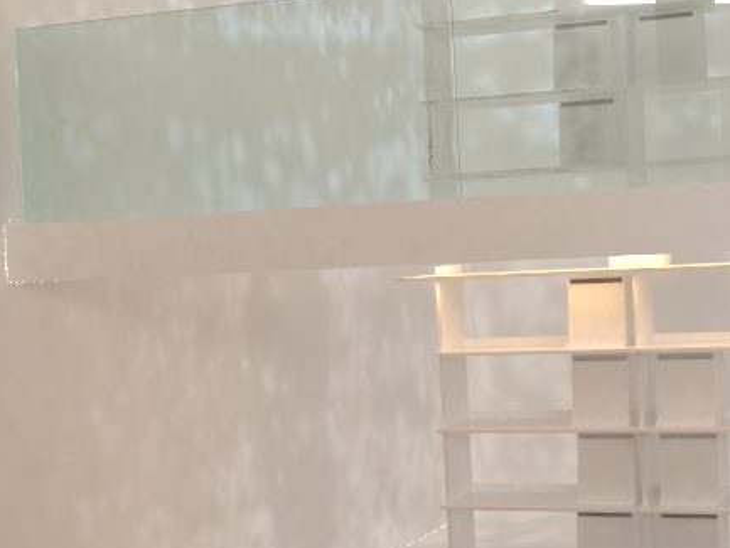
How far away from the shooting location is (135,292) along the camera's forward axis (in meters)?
6.69

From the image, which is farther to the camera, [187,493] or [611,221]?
[187,493]

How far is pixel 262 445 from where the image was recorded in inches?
304

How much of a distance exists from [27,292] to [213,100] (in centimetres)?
111

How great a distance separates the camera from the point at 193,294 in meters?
7.14

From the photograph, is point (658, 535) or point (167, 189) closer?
point (167, 189)

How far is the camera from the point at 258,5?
5505 mm

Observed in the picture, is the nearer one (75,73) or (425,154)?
(425,154)

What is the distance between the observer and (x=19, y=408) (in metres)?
5.90

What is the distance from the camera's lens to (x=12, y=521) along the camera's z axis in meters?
5.83

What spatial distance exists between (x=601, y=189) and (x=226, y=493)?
3.09 meters

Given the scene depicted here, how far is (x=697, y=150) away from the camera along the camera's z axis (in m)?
4.88

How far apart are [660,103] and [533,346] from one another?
70.4 inches

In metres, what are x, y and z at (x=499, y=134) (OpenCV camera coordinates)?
(0.47, -0.48, 5.15)

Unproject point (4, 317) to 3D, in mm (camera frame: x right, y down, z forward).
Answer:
(-1381, 167, 5832)

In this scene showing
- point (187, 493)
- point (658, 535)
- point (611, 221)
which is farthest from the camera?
point (187, 493)

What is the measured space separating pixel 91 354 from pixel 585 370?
2.08 meters

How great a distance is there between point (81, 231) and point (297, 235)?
35.6 inches

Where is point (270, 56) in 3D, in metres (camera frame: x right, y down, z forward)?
(-0.34, -0.80, 5.49)

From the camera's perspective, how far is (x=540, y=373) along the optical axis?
10.6 meters

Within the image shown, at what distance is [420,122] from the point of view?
17.3 feet

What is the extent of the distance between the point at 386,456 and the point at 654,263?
348cm

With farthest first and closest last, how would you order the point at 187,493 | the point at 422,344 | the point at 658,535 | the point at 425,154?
the point at 422,344 > the point at 187,493 > the point at 658,535 > the point at 425,154
